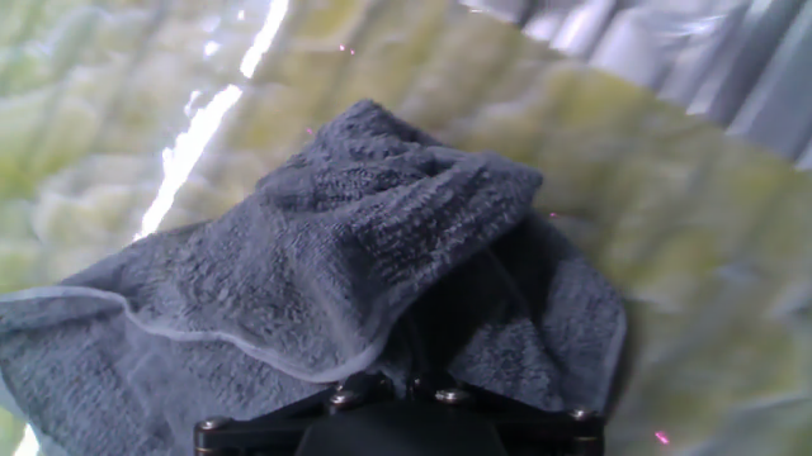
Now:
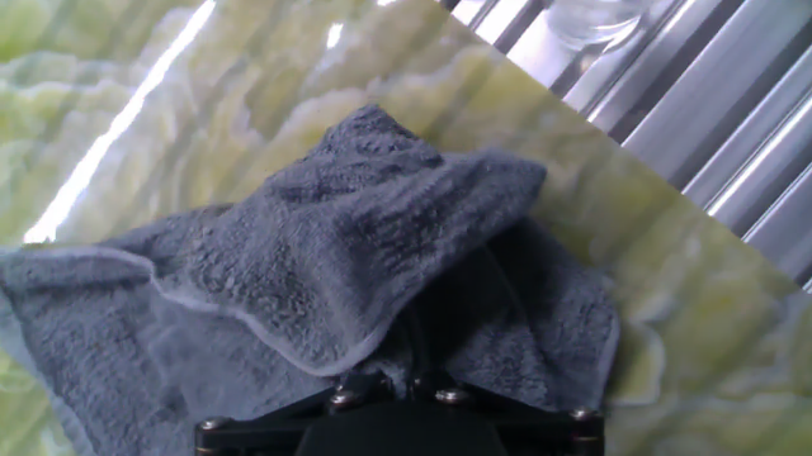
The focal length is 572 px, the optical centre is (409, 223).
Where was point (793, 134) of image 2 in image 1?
out of view
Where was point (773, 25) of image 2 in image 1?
out of view
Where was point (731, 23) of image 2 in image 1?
out of view
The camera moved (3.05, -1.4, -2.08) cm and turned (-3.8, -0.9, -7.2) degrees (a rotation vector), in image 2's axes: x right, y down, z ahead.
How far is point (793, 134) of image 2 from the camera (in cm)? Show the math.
Match in image 1: out of view, so can't triangulate
Estimated depth ≈ 29.7 cm
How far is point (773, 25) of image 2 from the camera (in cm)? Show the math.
Match in image 1: out of view, so can't triangulate
Estimated depth ≈ 29.6 cm
